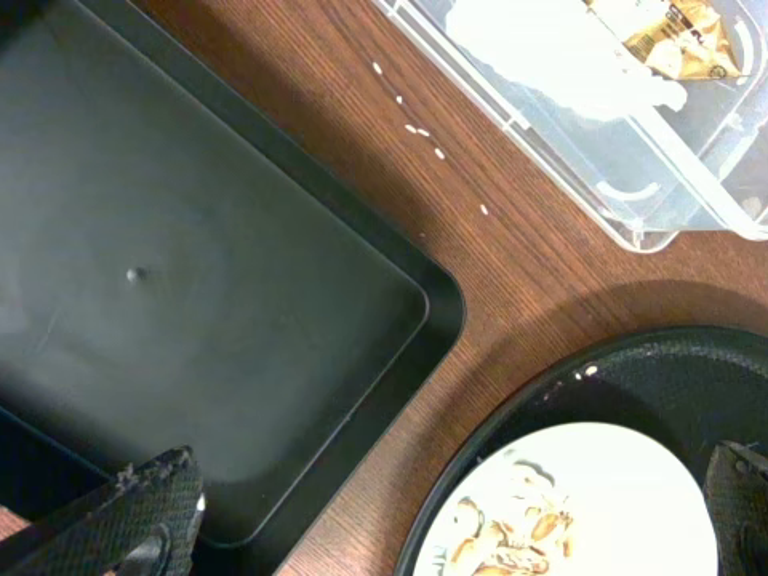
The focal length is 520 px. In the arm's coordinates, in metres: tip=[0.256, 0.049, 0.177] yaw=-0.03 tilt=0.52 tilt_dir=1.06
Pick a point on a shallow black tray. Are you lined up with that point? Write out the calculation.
Shallow black tray: pixel (192, 304)
Going straight down, the gripper lands at: (367, 352)
Error right in the picture: about -0.085 m
Error up in the picture: about 0.025 m
Picture right, in the arm's axes = (cos(yaw), sin(yaw)) = (cos(-0.03), sin(-0.03)) = (1.000, -0.030)
Picture up, in the arm's axes = (-sin(yaw), cos(yaw)) = (0.030, 1.000)
Move = error right * picture right + error up * picture up = -0.085 * (1.000, -0.030) + 0.025 * (0.030, 1.000) = (-0.084, 0.028) m
New position = tip + move = (0.256, 0.049) + (-0.084, 0.028) = (0.172, 0.077) m
Distance to move = sqrt((-0.084)^2 + 0.028^2) = 0.089 m
Lined up (within 0.02 m)? 0.089 >= 0.02, so no
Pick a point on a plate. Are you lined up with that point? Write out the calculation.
Plate: pixel (626, 493)
Going straight down, the gripper lands at: (367, 352)
Error right in the picture: about 0.152 m
Error up in the picture: about -0.086 m
Picture right, in the arm's axes = (cos(yaw), sin(yaw)) = (cos(-0.03), sin(-0.03)) = (1.000, -0.030)
Picture up, in the arm's axes = (-sin(yaw), cos(yaw)) = (0.030, 1.000)
Move = error right * picture right + error up * picture up = 0.152 * (1.000, -0.030) + (-0.086) * (0.030, 1.000) = (0.149, -0.091) m
New position = tip + move = (0.256, 0.049) + (0.149, -0.091) = (0.405, -0.042) m
Distance to move = sqrt(0.149^2 + (-0.091)^2) = 0.175 m
Lined up (within 0.02 m)? 0.175 >= 0.02, so no
